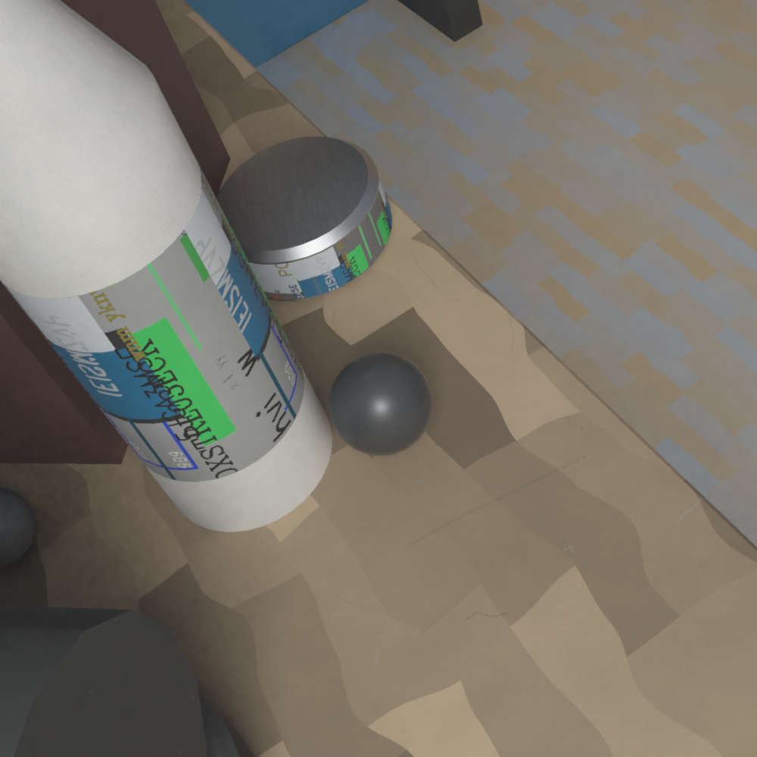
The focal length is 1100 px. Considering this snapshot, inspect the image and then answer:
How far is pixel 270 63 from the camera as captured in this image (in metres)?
2.277

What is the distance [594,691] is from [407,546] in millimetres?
93

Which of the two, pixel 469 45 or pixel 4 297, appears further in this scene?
pixel 469 45

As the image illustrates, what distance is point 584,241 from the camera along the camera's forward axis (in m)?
1.755

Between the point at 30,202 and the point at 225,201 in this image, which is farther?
the point at 225,201

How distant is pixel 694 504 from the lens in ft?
1.354

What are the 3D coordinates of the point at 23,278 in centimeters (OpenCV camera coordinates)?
(-11.0, -3.1, 34.1)

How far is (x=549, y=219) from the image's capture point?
5.921ft

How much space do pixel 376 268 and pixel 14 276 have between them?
0.220m

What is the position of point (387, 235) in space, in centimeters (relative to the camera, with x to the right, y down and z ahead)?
(0.5, -6.9, 53.3)

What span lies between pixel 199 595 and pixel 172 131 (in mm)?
194

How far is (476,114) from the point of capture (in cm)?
201.1

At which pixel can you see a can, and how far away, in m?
(307, 216), 0.513 m

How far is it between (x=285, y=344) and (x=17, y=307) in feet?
0.344

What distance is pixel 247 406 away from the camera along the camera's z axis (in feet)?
1.335

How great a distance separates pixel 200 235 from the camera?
0.358m

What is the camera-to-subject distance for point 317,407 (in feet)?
1.510

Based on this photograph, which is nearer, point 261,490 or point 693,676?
point 693,676
